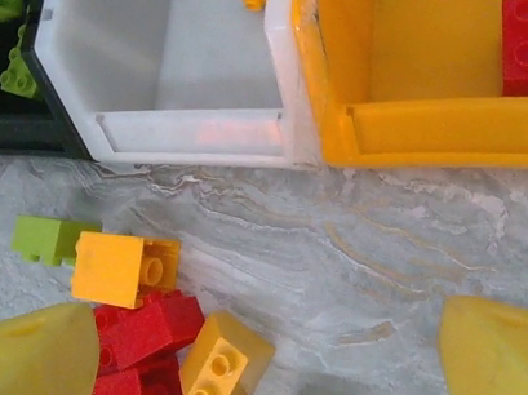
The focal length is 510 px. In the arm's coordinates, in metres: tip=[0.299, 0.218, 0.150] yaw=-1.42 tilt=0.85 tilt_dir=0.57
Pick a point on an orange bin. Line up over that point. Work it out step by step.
Orange bin: at (493, 133)
Spot straight below the gripper: (405, 307)
Offset right in the image ≈ 0.043 m
Offset up in the image ≈ 0.057 m
Image right, in the arm's axes = (cos(yaw), sin(yaw)) = (cos(-1.42), sin(-1.42)) = (0.150, -0.989)
Image up, in the arm's axes = (-sin(yaw), cos(yaw)) = (0.989, 0.150)
Move = offset right · image right + offset up · image up = 0.043 · (0.150, -0.989) + 0.057 · (0.989, 0.150) = (0.063, -0.034) m
Target = tip + move = (0.299, 0.218) + (0.063, -0.034) = (0.362, 0.184) m
Length of the move = √(0.063² + (-0.034)²) = 0.072 m
Already lined up (within 0.02 m)? 0.072 ≥ 0.02, so no
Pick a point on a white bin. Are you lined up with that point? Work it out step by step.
White bin: at (171, 133)
Spot straight below the gripper: (405, 307)
Offset right in the image ≈ -0.088 m
Offset up in the image ≈ 0.077 m
Image right, in the arm's axes = (cos(yaw), sin(yaw)) = (cos(-1.42), sin(-1.42)) = (0.150, -0.989)
Image up, in the arm's axes = (-sin(yaw), cos(yaw)) = (0.989, 0.150)
Move = offset right · image right + offset up · image up = -0.088 · (0.150, -0.989) + 0.077 · (0.989, 0.150) = (0.063, 0.099) m
Target = tip + move = (0.299, 0.218) + (0.063, 0.099) = (0.362, 0.317) m
Length of the move = √(0.063² + 0.099²) = 0.117 m
Lined up (within 0.02 m)? 0.117 ≥ 0.02, so no
